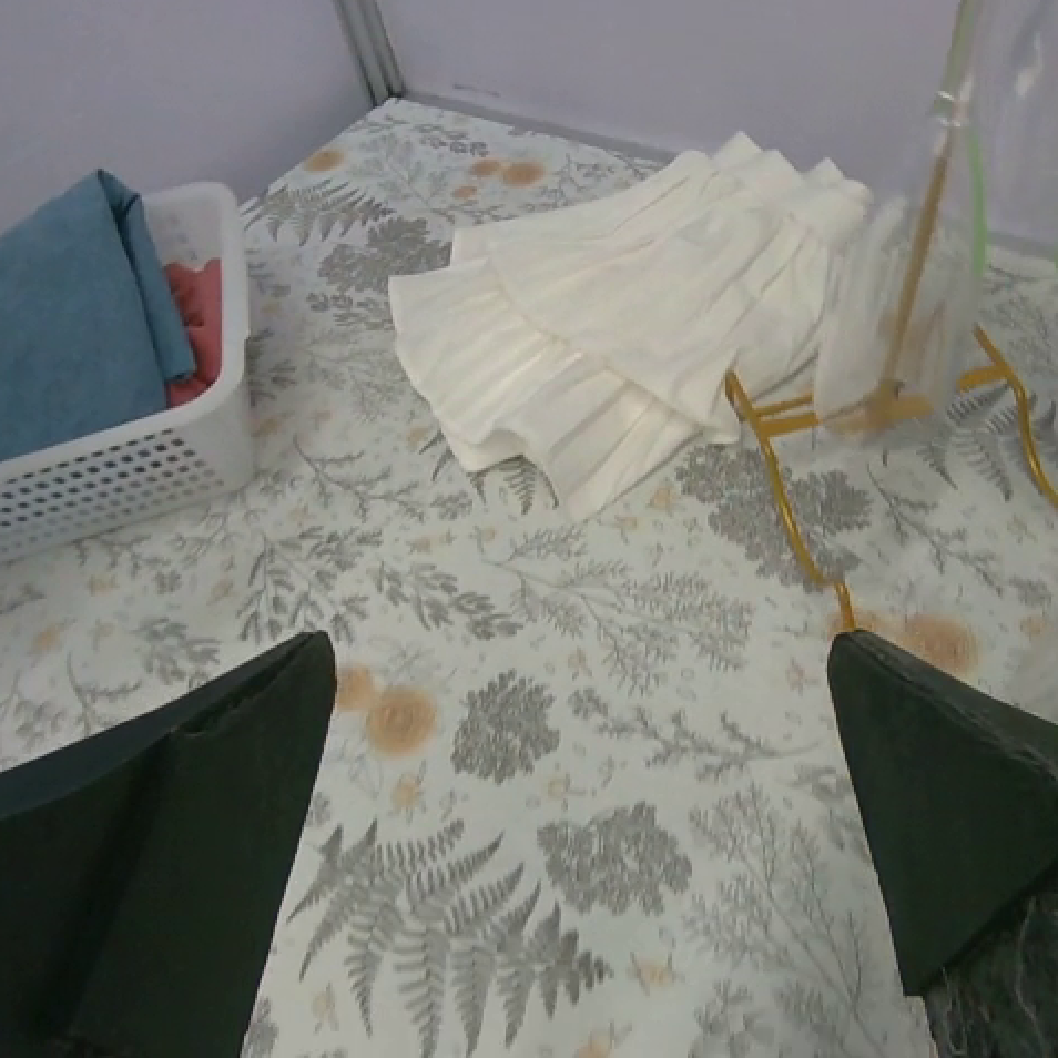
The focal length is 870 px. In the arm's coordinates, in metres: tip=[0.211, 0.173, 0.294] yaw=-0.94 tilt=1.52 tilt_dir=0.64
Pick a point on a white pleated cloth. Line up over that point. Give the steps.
White pleated cloth: at (575, 338)
Going straight down, the gripper lands at: (687, 973)
Gap right in the picture ≈ -0.044 m
Gap up in the picture ≈ 0.367 m
Picture right, in the arm's axes = (cos(yaw), sin(yaw)) = (cos(-0.94), sin(-0.94)) = (0.590, -0.808)
Picture up, in the arm's axes = (-sin(yaw), cos(yaw)) = (0.808, 0.590)
Move = gap right × picture right + gap up × picture up = -0.044 × (0.590, -0.808) + 0.367 × (0.808, 0.590) = (0.271, 0.252) m
Goal = tip + move = (0.211, 0.173) + (0.271, 0.252) = (0.482, 0.425) m
Length of the move = √(0.271² + 0.252²) = 0.370 m
Lined up to begin with (within 0.02 m)? 0.370 ≥ 0.02, so no
